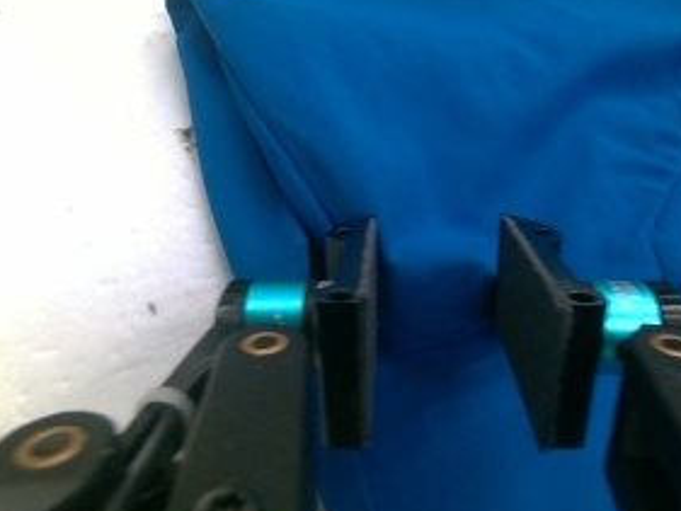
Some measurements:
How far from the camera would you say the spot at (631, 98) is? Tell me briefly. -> Close to 158 mm.
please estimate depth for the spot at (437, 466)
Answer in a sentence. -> The camera is 92 mm from the spot at (437, 466).
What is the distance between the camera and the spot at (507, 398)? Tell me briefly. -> 98 mm or so.
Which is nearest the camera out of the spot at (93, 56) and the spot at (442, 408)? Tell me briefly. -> Closer: the spot at (442, 408)
